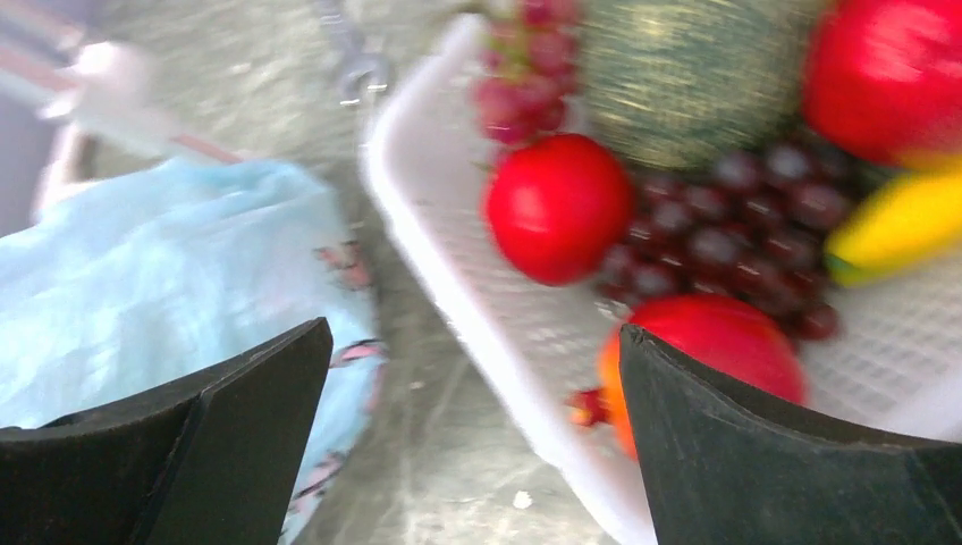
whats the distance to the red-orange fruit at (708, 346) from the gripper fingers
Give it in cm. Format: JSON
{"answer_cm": 8.9}

